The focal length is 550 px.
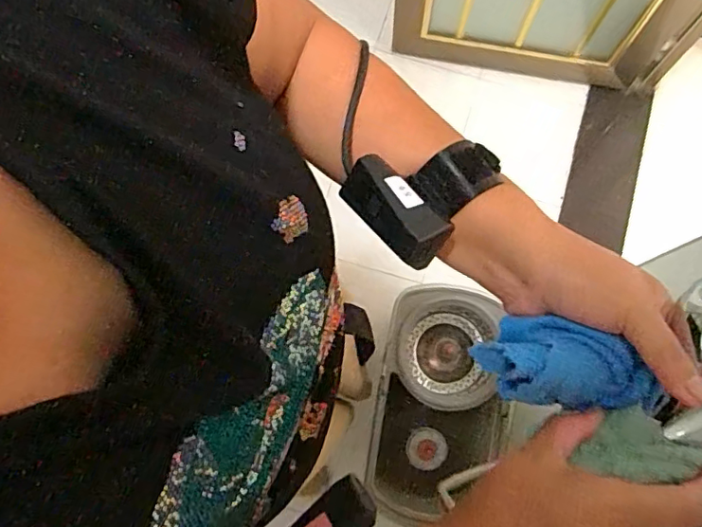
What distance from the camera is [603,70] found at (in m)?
1.482

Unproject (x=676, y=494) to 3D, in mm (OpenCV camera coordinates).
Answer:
(160, 113, 262)

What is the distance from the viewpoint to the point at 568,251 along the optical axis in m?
0.299

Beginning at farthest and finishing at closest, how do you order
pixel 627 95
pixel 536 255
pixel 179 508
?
pixel 627 95 → pixel 536 255 → pixel 179 508

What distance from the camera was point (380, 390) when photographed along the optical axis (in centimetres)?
113.2

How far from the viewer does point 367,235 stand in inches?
56.46

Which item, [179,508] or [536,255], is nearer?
[179,508]

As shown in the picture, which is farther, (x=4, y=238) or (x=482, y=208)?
(x=482, y=208)

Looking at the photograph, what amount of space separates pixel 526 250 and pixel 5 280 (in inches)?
9.66

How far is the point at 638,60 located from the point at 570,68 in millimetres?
175

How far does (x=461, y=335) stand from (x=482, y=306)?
13.8 cm

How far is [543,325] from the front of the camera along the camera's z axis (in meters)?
0.314

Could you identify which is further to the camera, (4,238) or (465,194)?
(465,194)

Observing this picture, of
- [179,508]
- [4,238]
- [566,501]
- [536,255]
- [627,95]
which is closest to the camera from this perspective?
[4,238]

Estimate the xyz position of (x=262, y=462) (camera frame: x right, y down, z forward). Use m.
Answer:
(-0.043, 0.097, 0.273)

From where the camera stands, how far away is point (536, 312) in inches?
12.41

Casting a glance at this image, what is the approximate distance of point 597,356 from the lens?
0.996ft

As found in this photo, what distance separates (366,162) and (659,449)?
220mm

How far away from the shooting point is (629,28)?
1396 mm

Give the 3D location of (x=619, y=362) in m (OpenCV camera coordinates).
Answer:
(0.149, 0.055, 0.299)

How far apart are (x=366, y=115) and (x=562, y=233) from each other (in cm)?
13.9

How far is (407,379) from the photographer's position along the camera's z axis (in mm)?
1129

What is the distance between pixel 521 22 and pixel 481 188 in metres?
1.266
